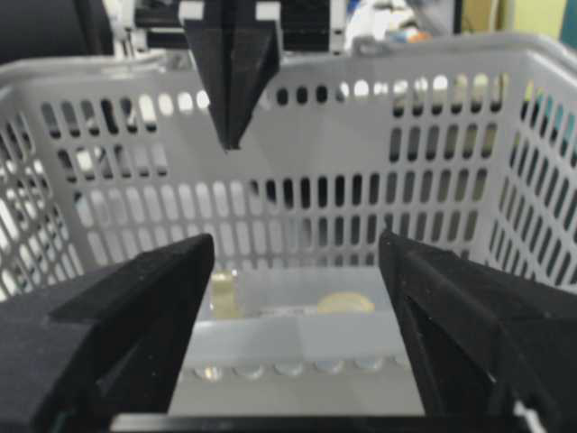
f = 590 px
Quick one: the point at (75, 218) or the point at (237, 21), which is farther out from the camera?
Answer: the point at (75, 218)
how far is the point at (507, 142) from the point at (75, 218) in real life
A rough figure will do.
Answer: 30 cm
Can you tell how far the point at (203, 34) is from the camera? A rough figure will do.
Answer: 27 cm
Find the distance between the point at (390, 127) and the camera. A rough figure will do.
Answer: 38 cm
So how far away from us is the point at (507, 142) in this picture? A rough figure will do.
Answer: 39 cm
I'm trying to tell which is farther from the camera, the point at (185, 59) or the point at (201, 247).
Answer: the point at (185, 59)
